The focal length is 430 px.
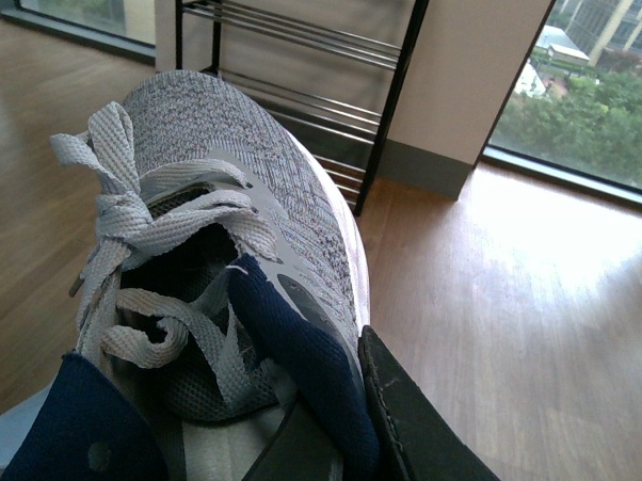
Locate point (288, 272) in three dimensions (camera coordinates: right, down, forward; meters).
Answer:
(-0.007, 0.007, 0.092)

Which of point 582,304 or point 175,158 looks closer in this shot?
point 175,158

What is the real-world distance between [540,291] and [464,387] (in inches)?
15.79

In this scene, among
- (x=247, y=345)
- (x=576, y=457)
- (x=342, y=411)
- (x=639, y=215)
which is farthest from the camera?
(x=639, y=215)

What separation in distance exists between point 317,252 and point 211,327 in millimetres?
34

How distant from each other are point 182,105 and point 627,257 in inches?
56.31

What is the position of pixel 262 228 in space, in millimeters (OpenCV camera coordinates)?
(-14, -3, 103)

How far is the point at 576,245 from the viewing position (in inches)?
48.12

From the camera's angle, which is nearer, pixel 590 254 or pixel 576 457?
pixel 576 457

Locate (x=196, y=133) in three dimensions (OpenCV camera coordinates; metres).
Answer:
(-0.043, -0.037, 0.146)

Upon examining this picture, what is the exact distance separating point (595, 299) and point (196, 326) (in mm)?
1155

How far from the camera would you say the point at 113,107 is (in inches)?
5.07

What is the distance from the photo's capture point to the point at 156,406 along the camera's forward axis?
0.331ft

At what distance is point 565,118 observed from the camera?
158.8 cm

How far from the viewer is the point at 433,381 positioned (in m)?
0.719

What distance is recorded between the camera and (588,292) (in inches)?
40.65

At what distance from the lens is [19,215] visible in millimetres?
829

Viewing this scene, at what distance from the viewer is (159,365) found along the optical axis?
9.9 centimetres

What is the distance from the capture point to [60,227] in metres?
0.829

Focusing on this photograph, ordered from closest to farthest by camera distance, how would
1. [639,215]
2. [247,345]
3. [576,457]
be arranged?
[247,345]
[576,457]
[639,215]

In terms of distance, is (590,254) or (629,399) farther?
(590,254)

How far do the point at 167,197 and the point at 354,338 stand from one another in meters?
0.063
